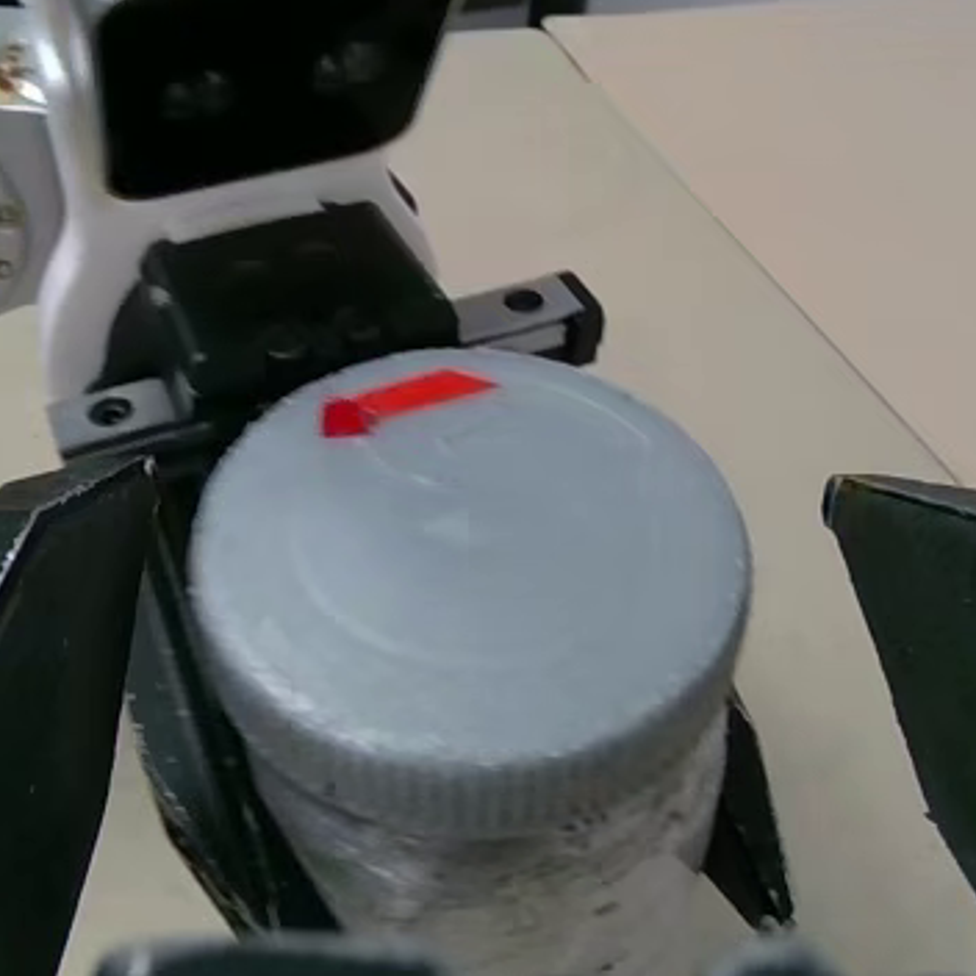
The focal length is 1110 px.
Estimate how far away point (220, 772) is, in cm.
11.0
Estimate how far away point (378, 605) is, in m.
0.090
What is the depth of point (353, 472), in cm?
10.2
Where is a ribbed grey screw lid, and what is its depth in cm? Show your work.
Location: (469, 608)
Endpoints: (195, 594), (747, 594)
Size in pixels = 747 - 195 = 552 px
Real size ~ 4.6 cm
Depth = focal length * real size / size in pixels = 1110 * 4.6 / 552 = 9.2 cm
